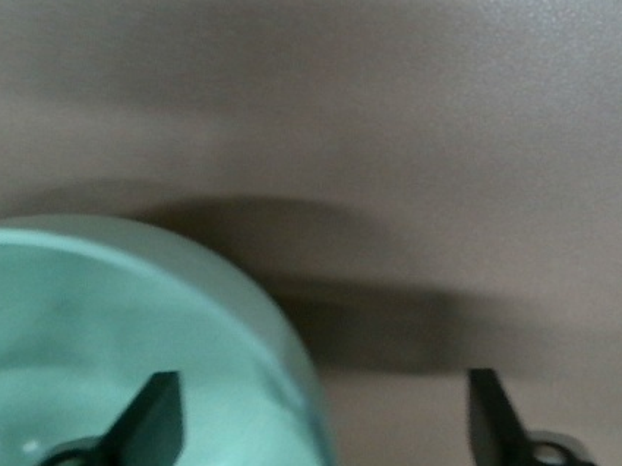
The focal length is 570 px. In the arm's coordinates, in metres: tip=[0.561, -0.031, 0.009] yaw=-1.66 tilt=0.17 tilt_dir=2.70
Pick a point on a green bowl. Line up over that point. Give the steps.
Green bowl: at (32, 323)
Spot straight below the gripper: (326, 384)
Error right in the picture ~ -0.093 m
Error up in the picture ~ 0.012 m
Picture right, in the arm's axes = (cos(yaw), sin(yaw)) = (cos(-1.66), sin(-1.66)) = (-0.089, -0.996)
Picture up, in the arm's axes = (-sin(yaw), cos(yaw)) = (0.996, -0.089)
Move = error right * picture right + error up * picture up = -0.093 * (-0.089, -0.996) + 0.012 * (0.996, -0.089) = (0.020, 0.092) m
Target = tip + move = (0.561, -0.031) + (0.020, 0.092) = (0.581, 0.061) m
Distance to move = sqrt(0.020**2 + 0.092**2) = 0.094 m
Already lined up (within 0.02 m)? 0.094 >= 0.02, so no
